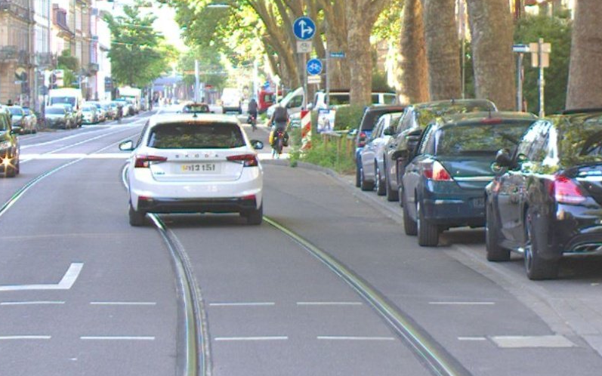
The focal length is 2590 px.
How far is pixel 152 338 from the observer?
17.0m

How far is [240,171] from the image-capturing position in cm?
3195

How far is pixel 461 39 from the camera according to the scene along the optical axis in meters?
61.2

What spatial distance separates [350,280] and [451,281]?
2.90ft

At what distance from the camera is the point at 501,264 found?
82.7 ft

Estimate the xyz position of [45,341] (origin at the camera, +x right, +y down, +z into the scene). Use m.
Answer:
(-1.65, 0.99, 16.75)

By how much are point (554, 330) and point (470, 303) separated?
2290mm

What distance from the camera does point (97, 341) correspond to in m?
16.8

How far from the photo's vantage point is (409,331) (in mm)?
17806

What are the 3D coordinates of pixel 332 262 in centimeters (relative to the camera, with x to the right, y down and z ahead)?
(31, 73, 2536)

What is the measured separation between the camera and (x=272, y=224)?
106ft

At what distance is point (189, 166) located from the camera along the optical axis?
32081 millimetres

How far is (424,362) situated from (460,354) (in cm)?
49

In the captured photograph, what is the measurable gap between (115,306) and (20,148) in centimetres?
3685

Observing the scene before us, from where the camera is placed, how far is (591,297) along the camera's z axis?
20441 millimetres

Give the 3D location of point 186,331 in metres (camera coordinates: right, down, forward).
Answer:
(-0.78, 0.97, 17.66)
